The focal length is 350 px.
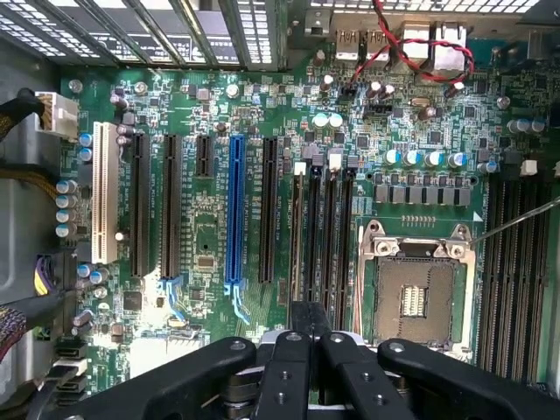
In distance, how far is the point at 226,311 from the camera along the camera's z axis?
0.222 metres

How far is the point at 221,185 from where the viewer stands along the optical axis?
21.8 centimetres

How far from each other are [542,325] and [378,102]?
0.179m

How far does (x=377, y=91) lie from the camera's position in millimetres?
206

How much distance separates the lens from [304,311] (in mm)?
141

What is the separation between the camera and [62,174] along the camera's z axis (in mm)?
216

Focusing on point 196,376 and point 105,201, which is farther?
point 105,201

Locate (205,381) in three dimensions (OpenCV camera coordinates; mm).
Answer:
(-19, 44, 89)

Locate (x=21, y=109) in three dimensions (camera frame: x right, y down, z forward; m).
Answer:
(-0.120, -0.049, 0.159)

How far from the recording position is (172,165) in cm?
20.8

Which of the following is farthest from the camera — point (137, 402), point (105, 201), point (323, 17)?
point (105, 201)

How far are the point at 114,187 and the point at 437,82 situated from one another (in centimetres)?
21.1

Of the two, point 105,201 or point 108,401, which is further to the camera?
point 105,201

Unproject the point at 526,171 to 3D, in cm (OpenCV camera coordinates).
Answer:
(14.3, -2.4, 19.7)

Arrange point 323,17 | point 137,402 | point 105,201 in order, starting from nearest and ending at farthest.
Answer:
point 137,402 < point 323,17 < point 105,201

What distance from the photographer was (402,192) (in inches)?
8.38

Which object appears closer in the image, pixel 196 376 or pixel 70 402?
pixel 196 376

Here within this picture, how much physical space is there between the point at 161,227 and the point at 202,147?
5.6cm

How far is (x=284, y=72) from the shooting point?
21.4 cm

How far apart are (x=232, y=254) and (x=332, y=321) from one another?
3.02 inches

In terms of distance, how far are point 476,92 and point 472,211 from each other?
75mm

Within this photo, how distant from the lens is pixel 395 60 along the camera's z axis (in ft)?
0.649

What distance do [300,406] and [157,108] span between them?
0.195 m
